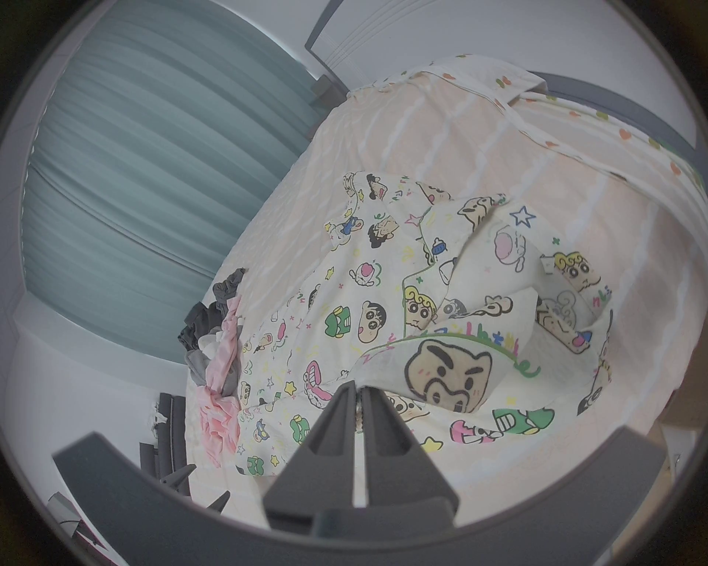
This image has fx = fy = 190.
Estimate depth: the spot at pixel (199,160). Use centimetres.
92.3 centimetres
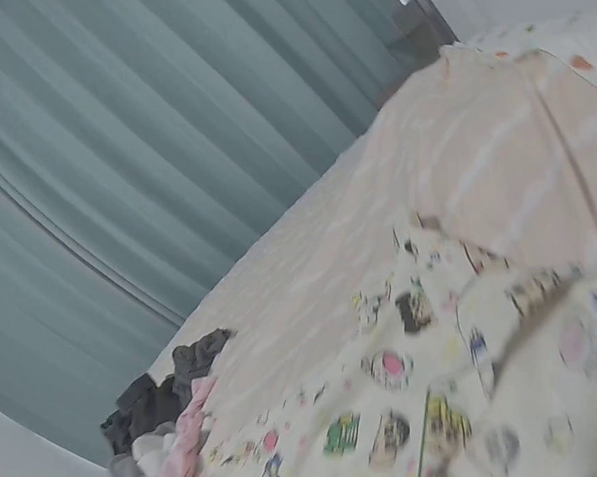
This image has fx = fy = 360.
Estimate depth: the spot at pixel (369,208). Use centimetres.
61.0 centimetres
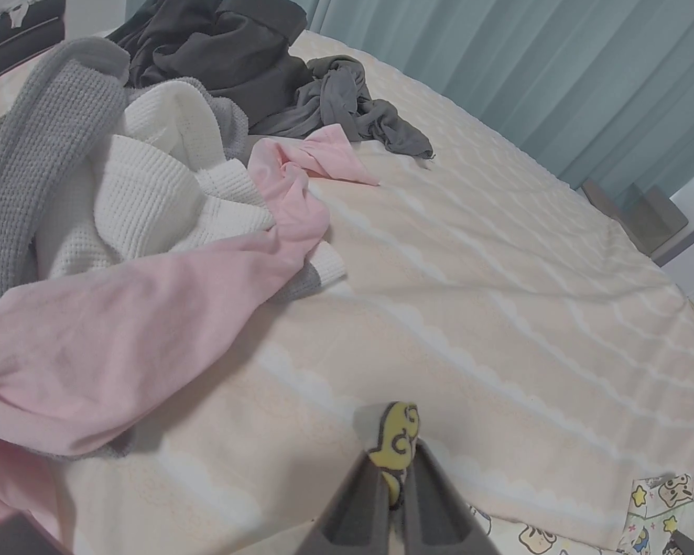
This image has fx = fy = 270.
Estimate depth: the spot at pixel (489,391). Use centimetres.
18.2 centimetres
